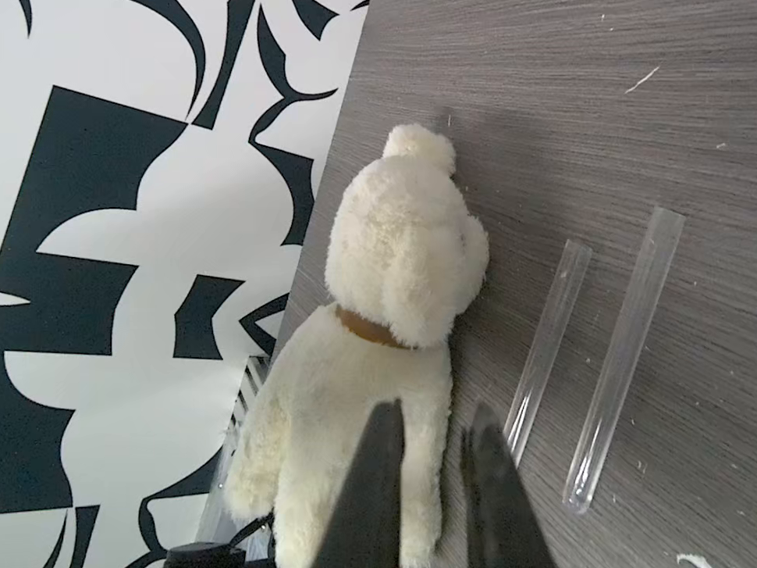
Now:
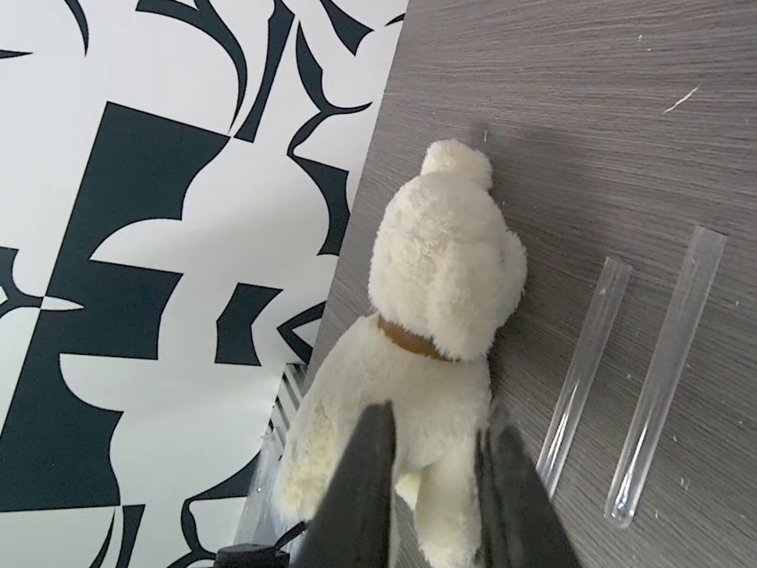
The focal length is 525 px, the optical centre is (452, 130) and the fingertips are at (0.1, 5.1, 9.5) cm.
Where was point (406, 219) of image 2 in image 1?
[362, 204]
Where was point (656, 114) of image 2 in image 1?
[618, 94]
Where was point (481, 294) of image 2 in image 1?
[439, 280]
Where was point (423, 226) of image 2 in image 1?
[380, 210]
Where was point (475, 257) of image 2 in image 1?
[434, 242]
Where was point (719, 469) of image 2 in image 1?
[675, 451]
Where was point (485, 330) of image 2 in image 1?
[443, 316]
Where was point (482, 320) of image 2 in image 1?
[440, 306]
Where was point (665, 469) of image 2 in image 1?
[623, 452]
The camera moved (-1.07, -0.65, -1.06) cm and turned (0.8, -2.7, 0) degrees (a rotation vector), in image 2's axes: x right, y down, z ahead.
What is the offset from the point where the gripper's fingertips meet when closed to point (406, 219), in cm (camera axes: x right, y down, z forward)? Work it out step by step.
Match in image 1: (362, 204)
Lens distortion: small
With the camera's turn undone = (362, 204) rotated by (-0.8, 2.7, 0) degrees = (387, 211)
Shift in x = 387 - 406 = -19 px
Pixels from centre = 387 - 452 = -65 px
Depth = (focal length × move right - pixels from centre × move ahead) / shift = (525 × (-1.07) - (-65) × (-1.06)) / (-19) = (-561.75 - 68.9) / (-19) = -630.65 / (-19) = 33.2 cm
Right of the camera ≈ -2.9 cm
Down from the camera ≈ 5.2 cm
From the fingertips = (right, down, depth) - fingertips = (-2.9, 5.2, 33.2) - (0.1, 5.1, 9.5) = (-3.0, 0.1, 23.7) cm
Between the fingers? no
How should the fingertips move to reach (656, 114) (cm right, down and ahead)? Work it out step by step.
Match in image 1: (618, 94)
Lens distortion: small, but non-square pixels can throw off triangulation
Depth ≈ 32.1 cm
Right of the camera = (x - centre x) × depth / focal length = (656 - 452) × 32.1 / 525 = 12.5 cm
Down from the camera = (y - centre y) × depth / focal length = (114 - 130) × 32.1 / 525 = -1.0 cm
From the fingertips = (right, down, depth) - fingertips = (12.5, -1.0, 32.1) - (0.1, 5.1, 9.5) = (12.4, -6.1, 22.6) cm
Between the fingers? no
